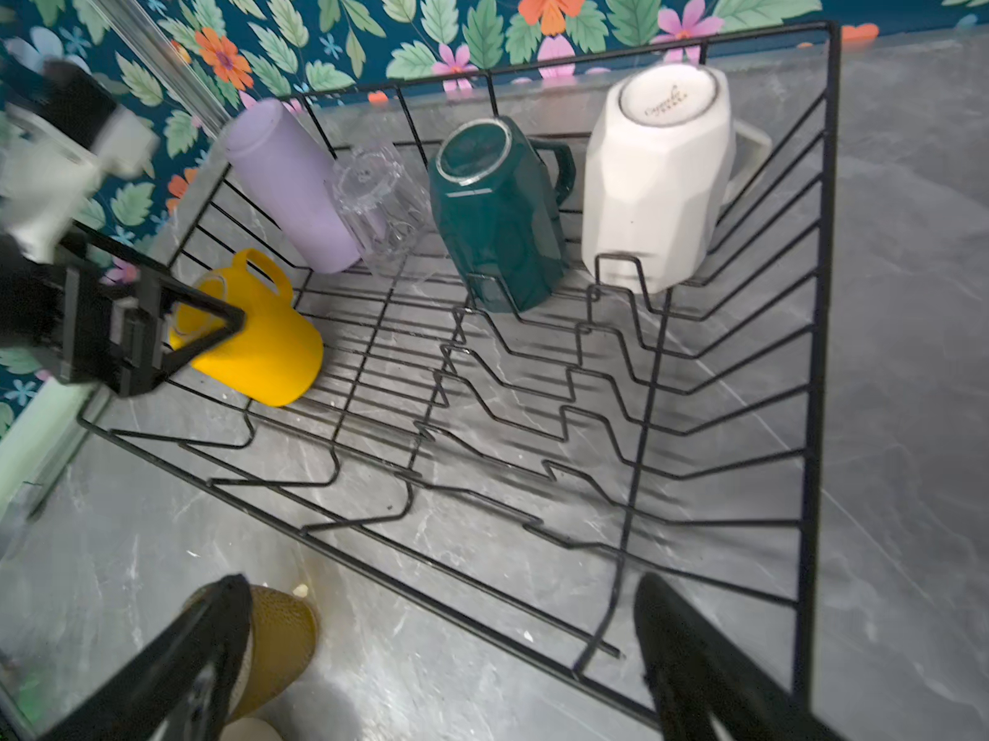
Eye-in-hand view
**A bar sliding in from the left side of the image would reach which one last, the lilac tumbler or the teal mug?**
the teal mug

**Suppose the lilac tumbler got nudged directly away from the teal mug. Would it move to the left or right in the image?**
left

